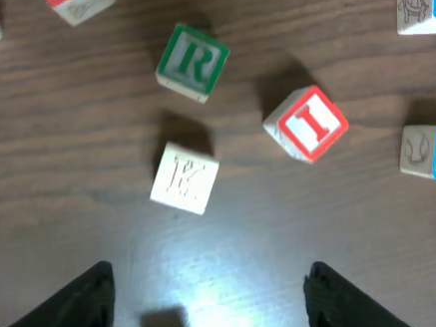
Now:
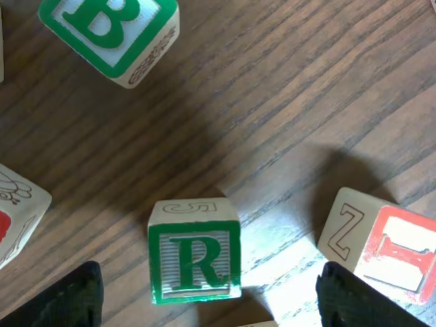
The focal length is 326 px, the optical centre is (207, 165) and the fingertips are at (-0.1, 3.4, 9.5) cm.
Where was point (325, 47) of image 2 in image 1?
out of view
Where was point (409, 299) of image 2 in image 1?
[303, 154]
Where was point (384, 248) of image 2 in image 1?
[303, 113]
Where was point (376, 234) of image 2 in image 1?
[302, 103]
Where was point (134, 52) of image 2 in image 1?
out of view
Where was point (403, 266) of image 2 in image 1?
[309, 130]
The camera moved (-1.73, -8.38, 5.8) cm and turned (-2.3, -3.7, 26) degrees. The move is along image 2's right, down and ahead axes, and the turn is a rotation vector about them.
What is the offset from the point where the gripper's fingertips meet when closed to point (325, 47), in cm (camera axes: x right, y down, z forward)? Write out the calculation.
Same point in image 1: out of view, so can't triangulate
Depth ≈ 12.7 cm
Right of the camera = (x - centre x) · depth / focal length = (325 - 207) · 12.7 / 326 = 4.6 cm
Down from the camera = (y - centre y) · depth / focal length = (47 - 165) · 12.7 / 326 = -4.6 cm
From the fingertips = (right, down, depth) - fingertips = (4.6, -4.6, 12.7) - (-0.1, 3.4, 9.5) = (4.7, -8.0, 3.2) cm
Between the fingers? no
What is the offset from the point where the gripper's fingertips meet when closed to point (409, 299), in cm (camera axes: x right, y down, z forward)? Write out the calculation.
Same point in image 1: (303, 154)
Lens distortion: small
With the camera's turn undone = (303, 154) rotated by (2.3, 3.7, -26) degrees = (308, 94)
Shift in y = 94 - 299 = -205 px
Pixels from centre = 94 - 165 = -71 px
Depth = (focal length · move down - pixels from centre · move ahead) / shift = (326 · (-8.38) - (-71) · 5.8) / (-205) = (-2731.88 - (-411.8)) / (-205) = -2320.08 / (-205) = 11.3 cm
Right of the camera = (x - centre x) · depth / focal length = (409 - 207) · 11.3 / 326 = 7.0 cm
Down from the camera = (y - centre y) · depth / focal length = (299 - 165) · 11.3 / 326 = 4.6 cm
From the fingertips = (right, down, depth) - fingertips = (7.0, 4.6, 11.3) - (-0.1, 3.4, 9.5) = (7.1, 1.2, 1.8) cm
Between the fingers? no
